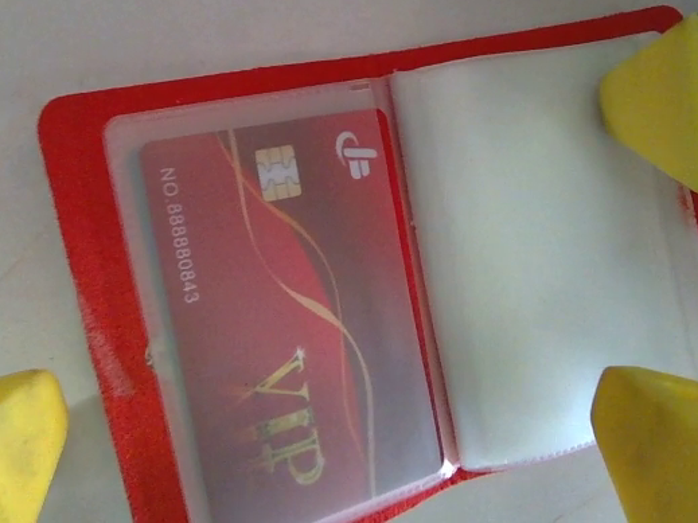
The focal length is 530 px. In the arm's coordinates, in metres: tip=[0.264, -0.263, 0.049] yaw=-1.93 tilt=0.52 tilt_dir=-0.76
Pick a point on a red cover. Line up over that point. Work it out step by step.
Red cover: at (73, 120)
Spot straight below the gripper: (307, 366)
Gap right in the picture ≈ -0.046 m
Gap up in the picture ≈ 0.051 m
Picture right, in the arm's axes = (cos(yaw), sin(yaw)) = (cos(-1.93), sin(-1.93)) = (-0.352, -0.936)
Picture up, in the arm's axes = (-sin(yaw), cos(yaw)) = (0.936, -0.352)
Move = gap right × picture right + gap up × picture up = -0.046 × (-0.352, -0.936) + 0.051 × (0.936, -0.352) = (0.064, 0.025) m
Goal = tip + move = (0.264, -0.263) + (0.064, 0.025) = (0.328, -0.238) m
Length of the move = √(0.064² + 0.025²) = 0.069 m
Already lined up (within 0.02 m)? 0.069 ≥ 0.02, so no
